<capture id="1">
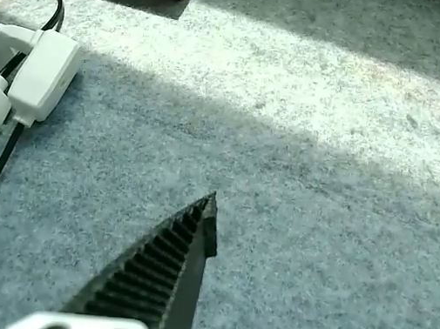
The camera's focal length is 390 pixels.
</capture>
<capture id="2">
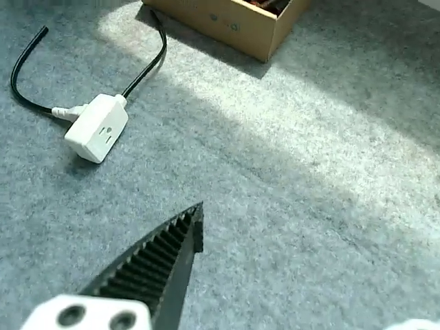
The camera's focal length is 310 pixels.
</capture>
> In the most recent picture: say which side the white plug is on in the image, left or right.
Left.
